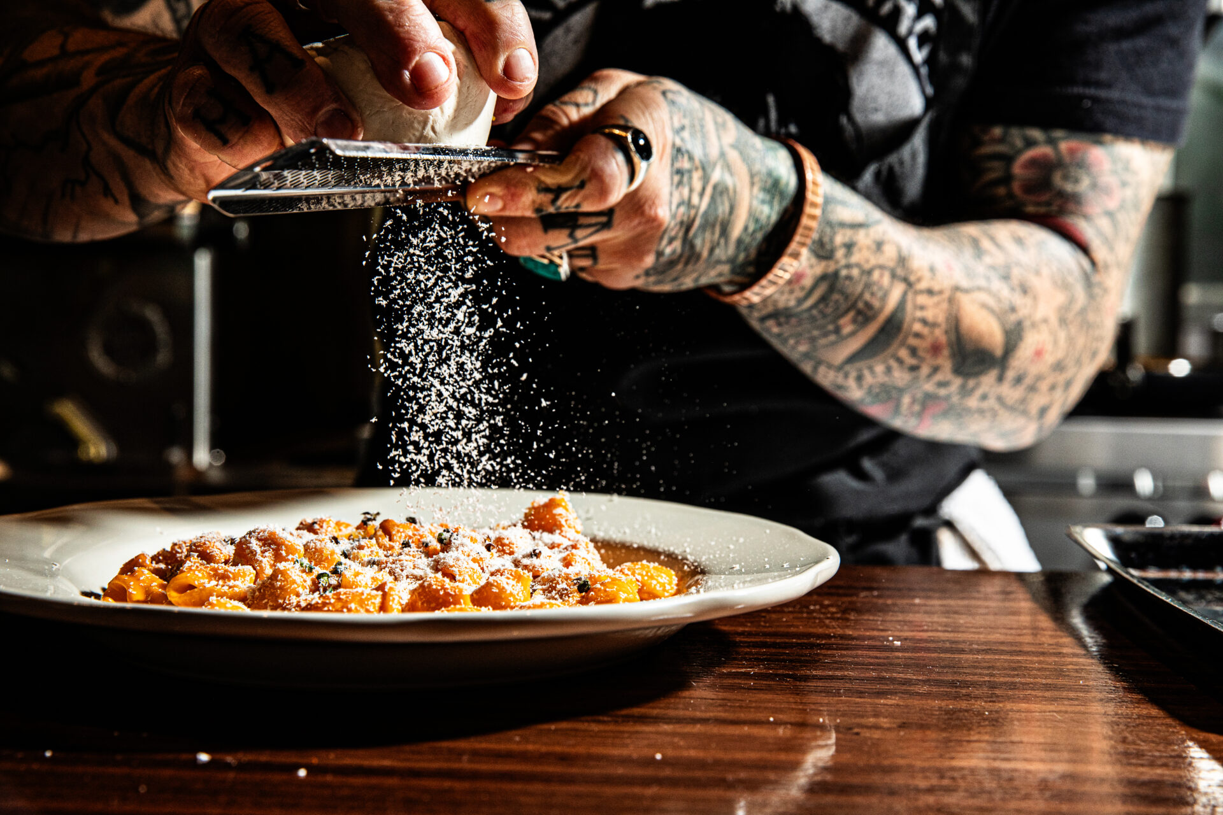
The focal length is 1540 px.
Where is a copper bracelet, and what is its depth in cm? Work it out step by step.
Position in the image: (795, 242)
Endpoints: (751, 304), (818, 163)
Size in the image = sqrt((818 - 751)^2 + (304 - 163)^2) = 156 px
True size ≈ 7.9 cm
Depth = focal length * true size / size in the image = 1540 * 7.9 / 156 = 78.0 cm
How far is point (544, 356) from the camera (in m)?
0.87
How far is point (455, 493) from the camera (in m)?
0.76
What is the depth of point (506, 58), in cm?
60.4
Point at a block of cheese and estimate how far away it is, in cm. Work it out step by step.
Position in the image: (401, 116)
Endpoints: (306, 48), (492, 121)
Size in the image = sqrt((492 - 306)^2 + (121 - 48)^2) = 200 px
True size ≈ 7.9 cm
Depth = focal length * true size / size in the image = 1540 * 7.9 / 200 = 60.8 cm
